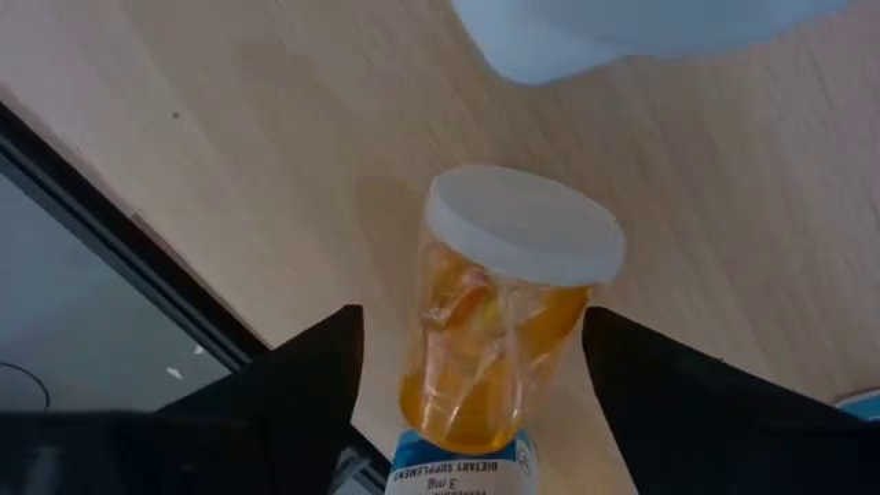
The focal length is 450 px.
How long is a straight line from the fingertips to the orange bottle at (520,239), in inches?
1.0 inches
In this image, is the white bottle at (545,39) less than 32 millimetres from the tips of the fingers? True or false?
False
